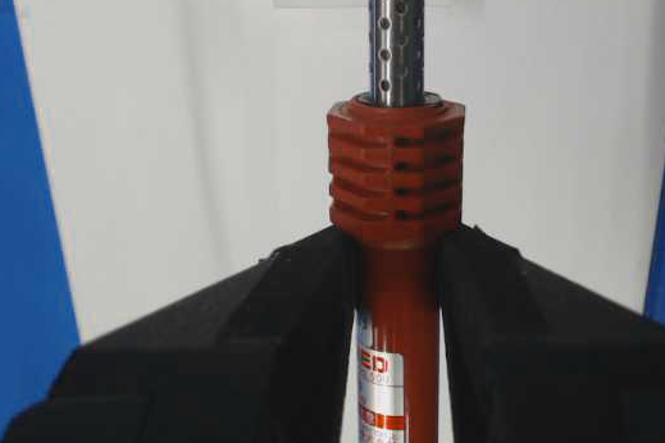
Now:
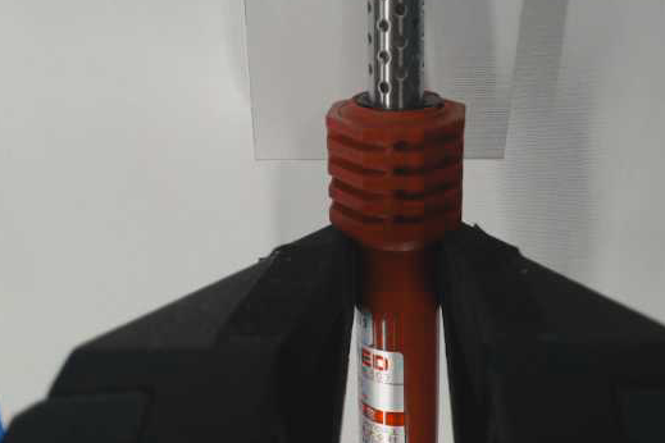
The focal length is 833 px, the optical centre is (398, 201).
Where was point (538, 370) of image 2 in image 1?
on the gripper
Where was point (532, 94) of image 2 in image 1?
out of view
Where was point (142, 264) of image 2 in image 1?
[182, 99]
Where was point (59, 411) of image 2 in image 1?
on the gripper
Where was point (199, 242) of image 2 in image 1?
[225, 79]
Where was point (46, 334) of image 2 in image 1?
[104, 167]
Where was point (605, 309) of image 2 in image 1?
on the gripper
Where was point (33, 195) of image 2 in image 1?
[102, 36]
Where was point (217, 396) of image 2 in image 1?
on the gripper
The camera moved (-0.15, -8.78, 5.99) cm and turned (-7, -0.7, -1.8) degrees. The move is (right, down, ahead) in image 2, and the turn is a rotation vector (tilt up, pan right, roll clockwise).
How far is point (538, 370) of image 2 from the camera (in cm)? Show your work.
In image 1: it moves with the camera, so can't triangulate
Depth: about 8.1 cm
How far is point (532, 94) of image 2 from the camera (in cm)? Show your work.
In image 1: out of view, so can't triangulate
Depth: about 19.6 cm
